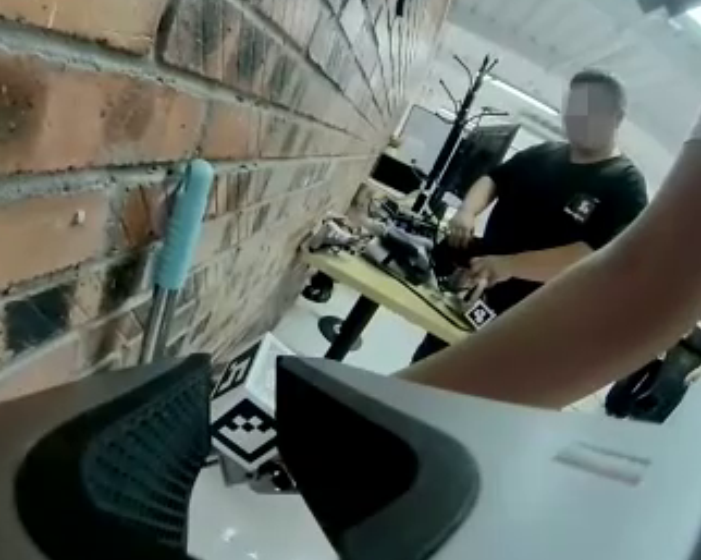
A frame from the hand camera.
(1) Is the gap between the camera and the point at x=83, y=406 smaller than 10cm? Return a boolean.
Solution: true
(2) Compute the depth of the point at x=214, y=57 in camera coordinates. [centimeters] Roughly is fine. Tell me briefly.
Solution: Along the camera's viewing axis, the point at x=214, y=57 is 15cm out.
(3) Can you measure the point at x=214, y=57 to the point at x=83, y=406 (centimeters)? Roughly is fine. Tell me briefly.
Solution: The vector from the point at x=214, y=57 to the point at x=83, y=406 has a length of 19cm.
